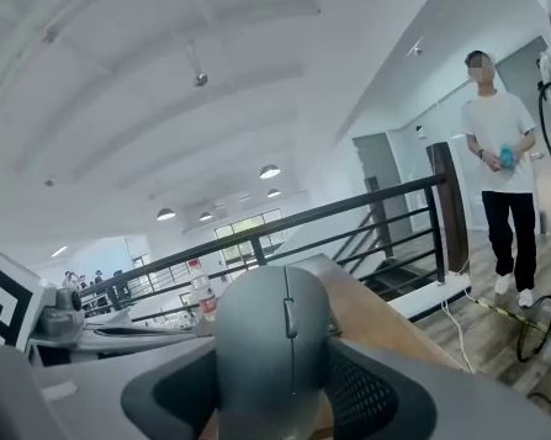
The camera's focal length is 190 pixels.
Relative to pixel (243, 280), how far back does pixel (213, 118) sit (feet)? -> About 12.5 ft.
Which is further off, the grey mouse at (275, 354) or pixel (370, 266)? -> Pixel (370, 266).
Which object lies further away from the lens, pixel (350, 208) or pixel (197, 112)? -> Pixel (197, 112).
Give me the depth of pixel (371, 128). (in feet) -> About 12.4 ft.
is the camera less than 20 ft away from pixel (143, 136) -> Yes.
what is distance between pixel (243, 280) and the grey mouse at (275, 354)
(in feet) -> About 0.1 ft.
